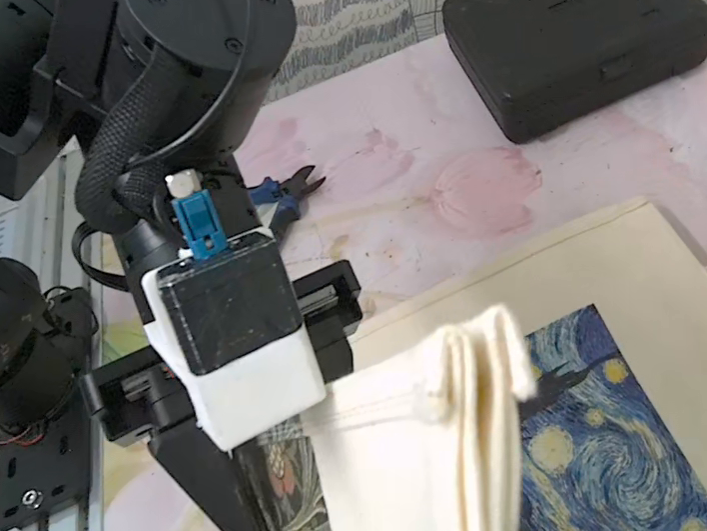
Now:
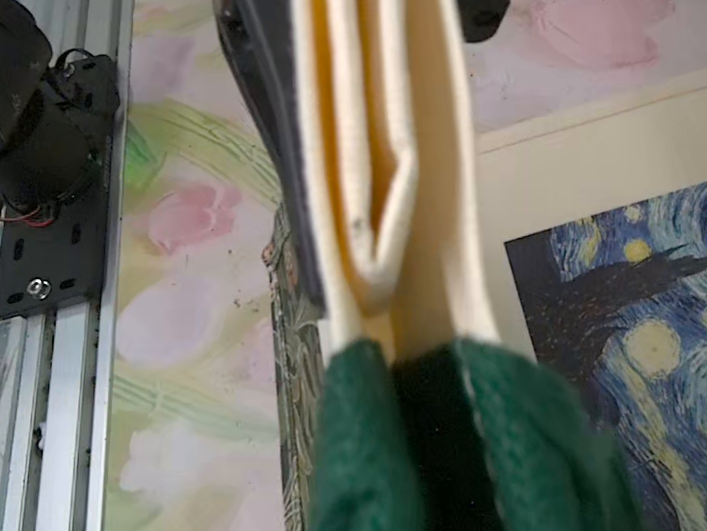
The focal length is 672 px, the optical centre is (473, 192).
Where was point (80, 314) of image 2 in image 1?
[70, 516]
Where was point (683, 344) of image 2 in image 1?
[575, 441]
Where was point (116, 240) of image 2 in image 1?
[99, 445]
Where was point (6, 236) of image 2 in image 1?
out of view
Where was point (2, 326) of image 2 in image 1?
out of view
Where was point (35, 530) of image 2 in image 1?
out of view
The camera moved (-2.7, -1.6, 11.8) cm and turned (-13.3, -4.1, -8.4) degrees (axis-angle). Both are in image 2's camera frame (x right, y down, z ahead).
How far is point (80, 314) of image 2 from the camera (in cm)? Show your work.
In image 1: (70, 516)
Lens distortion: small, but non-square pixels can throw off triangulation
Depth ~ 44.1 cm
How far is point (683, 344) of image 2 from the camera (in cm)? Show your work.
In image 1: (575, 441)
Lens distortion: small, but non-square pixels can throw off triangulation
Depth ~ 37.0 cm
